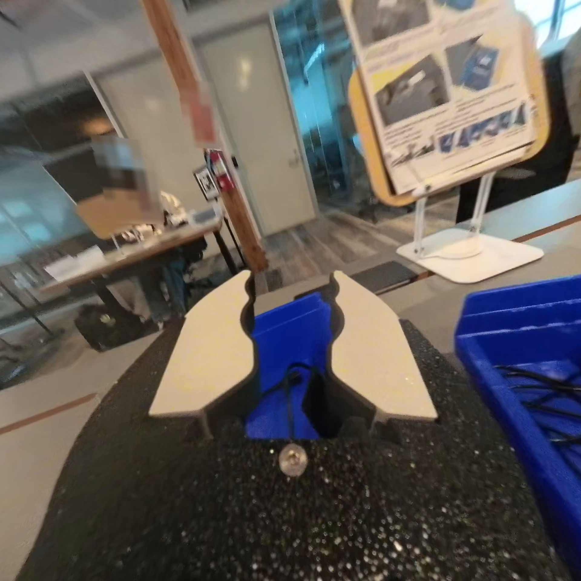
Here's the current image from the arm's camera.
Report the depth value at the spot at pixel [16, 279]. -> 11.8 feet or so.
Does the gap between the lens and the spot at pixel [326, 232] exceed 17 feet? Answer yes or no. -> No.
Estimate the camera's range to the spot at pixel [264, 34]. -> Roughly 9.5 feet.
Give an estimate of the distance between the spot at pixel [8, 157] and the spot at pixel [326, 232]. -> That's roughly 13.3 feet.
